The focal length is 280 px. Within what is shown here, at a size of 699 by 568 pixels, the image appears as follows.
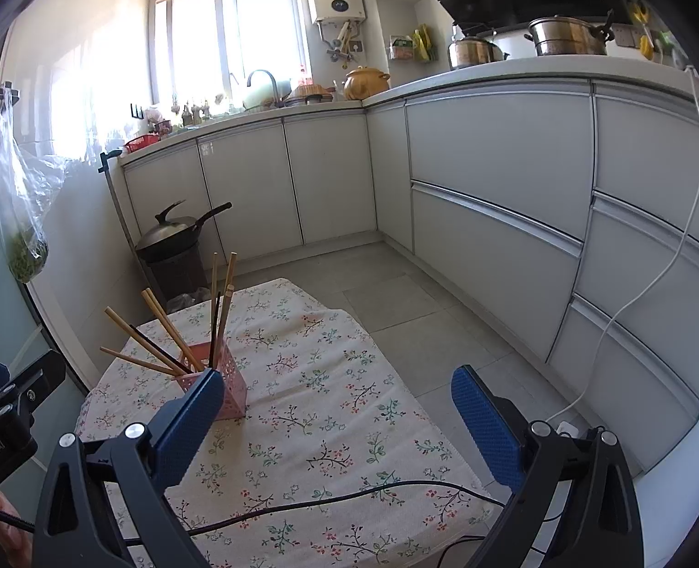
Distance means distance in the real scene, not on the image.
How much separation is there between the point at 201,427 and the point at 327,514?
0.826ft

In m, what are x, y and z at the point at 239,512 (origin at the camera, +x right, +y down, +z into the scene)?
(-0.126, 0.266, 0.230)

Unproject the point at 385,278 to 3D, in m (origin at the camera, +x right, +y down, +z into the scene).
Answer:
(0.155, -0.022, 1.210)

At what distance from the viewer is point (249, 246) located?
1.326 m

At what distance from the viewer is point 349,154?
1271mm

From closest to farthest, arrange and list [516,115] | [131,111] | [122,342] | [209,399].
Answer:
[209,399] < [516,115] < [122,342] < [131,111]

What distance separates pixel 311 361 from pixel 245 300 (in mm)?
275

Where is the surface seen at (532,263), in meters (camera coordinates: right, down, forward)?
(0.436, -0.052, 0.569)

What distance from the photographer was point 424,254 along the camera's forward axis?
1.106 meters

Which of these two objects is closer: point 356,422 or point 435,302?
point 356,422

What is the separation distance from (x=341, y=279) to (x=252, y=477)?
1007mm

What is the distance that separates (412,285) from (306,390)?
814 millimetres

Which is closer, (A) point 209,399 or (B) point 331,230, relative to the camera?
(A) point 209,399

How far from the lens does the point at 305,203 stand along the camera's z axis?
4.330 ft

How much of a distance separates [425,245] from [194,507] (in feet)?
3.484

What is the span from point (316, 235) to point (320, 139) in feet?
1.586

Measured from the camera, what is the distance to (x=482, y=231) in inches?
28.55

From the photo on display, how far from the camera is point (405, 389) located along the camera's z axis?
1.277 ft

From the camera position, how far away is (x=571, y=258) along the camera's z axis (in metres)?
0.452

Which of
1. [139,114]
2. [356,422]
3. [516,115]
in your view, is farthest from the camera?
[139,114]

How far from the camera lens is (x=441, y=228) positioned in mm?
929

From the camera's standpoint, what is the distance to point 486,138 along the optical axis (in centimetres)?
58.6

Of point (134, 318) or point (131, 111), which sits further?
point (131, 111)
